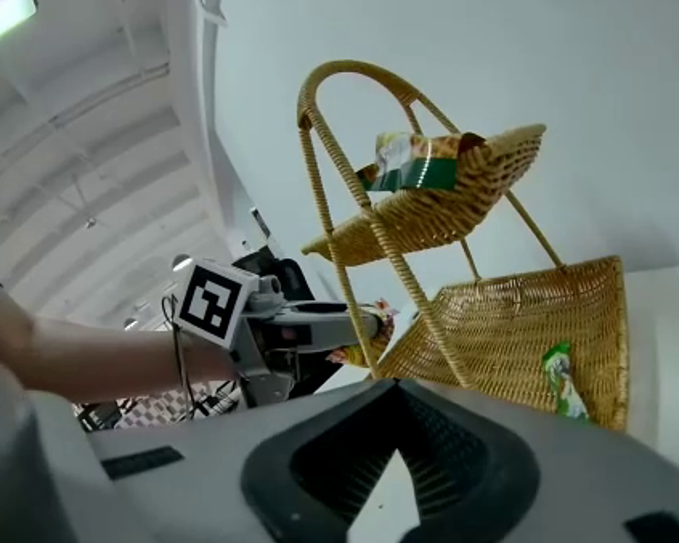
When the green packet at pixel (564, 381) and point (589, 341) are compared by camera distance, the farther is point (589, 341).
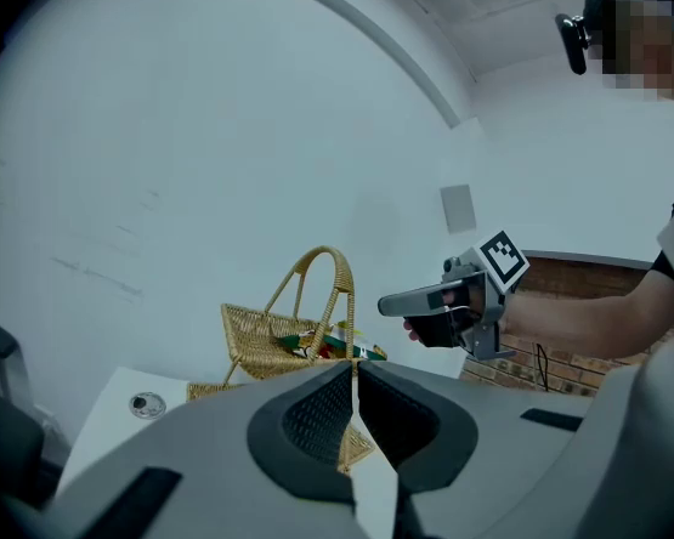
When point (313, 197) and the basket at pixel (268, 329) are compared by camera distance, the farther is point (313, 197).
